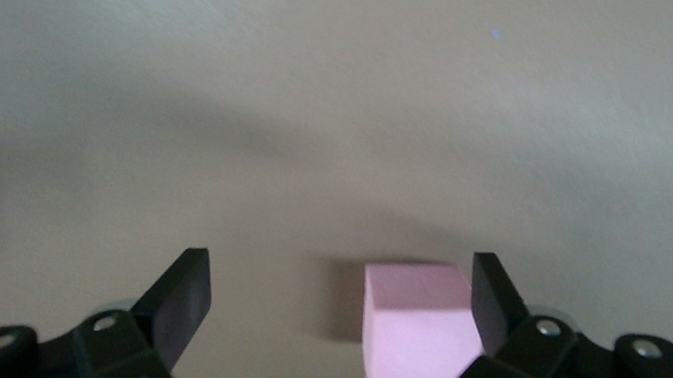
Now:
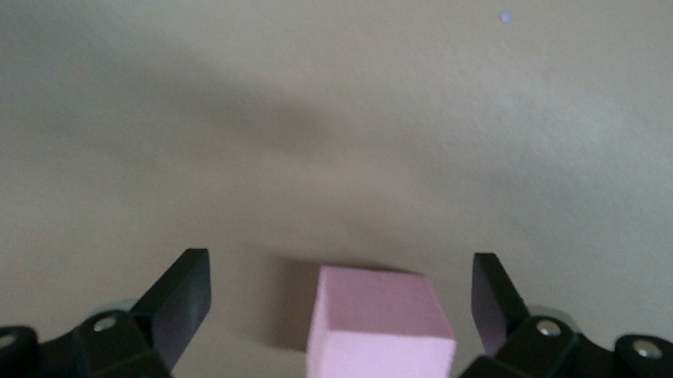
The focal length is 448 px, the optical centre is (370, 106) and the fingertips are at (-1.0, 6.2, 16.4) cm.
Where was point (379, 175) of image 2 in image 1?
[403, 179]
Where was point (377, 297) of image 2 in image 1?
[416, 285]
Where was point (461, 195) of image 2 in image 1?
[479, 190]
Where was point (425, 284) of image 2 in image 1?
[457, 271]
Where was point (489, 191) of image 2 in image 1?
[504, 185]
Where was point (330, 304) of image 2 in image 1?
[375, 292]
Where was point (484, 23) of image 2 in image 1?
[477, 41]
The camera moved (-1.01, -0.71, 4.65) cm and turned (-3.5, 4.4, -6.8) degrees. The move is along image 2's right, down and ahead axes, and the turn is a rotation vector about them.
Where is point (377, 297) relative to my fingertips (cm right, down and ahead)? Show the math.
Same point in image 1: (416, 285)
Lens distortion: small
Corrected for the turn = (416, 285) rotated by (3.5, -4.4, 6.8) degrees = (362, 256)
Parallax in y = 256 - 297 = -41 px
Pixels from centre = 256 - 106 = 150 px
Depth = (focal length * move down - pixels from centre * move ahead) / parallax = (448 * (-0.71) - 150 * 4.65) / (-41) = (-318.08 - 697.5) / (-41) = -1015.58 / (-41) = 24.8 cm
Right of the camera = (x - centre x) * depth / focal length = (377 - 370) * 24.8 / 448 = 0.4 cm
Down from the camera = (y - centre y) * depth / focal length = (297 - 106) * 24.8 / 448 = 10.6 cm
Offset = (right, down, depth) - fingertips = (0.4, 10.6, 24.8) - (-1.0, 6.2, 16.4) = (1.4, 4.4, 8.4) cm
Between the fingers? no
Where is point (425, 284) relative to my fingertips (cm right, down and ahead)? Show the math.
Same point in image 1: (457, 271)
Lens distortion: small
Corrected for the turn = (457, 271) rotated by (3.5, -4.4, 6.8) degrees = (403, 246)
Parallax in y = 246 - 284 = -38 px
Pixels from centre = 246 - 106 = 140 px
Depth = (focal length * move down - pixels from centre * move ahead) / parallax = (448 * (-0.71) - 140 * 4.65) / (-38) = (-318.08 - 651) / (-38) = -969.08 / (-38) = 25.5 cm
Right of the camera = (x - centre x) * depth / focal length = (425 - 370) * 25.5 / 448 = 3.1 cm
Down from the camera = (y - centre y) * depth / focal length = (284 - 106) * 25.5 / 448 = 10.1 cm
Offset = (right, down, depth) - fingertips = (3.1, 10.1, 25.5) - (-1.0, 6.2, 16.4) = (4.1, 3.9, 9.1) cm
Between the fingers? no
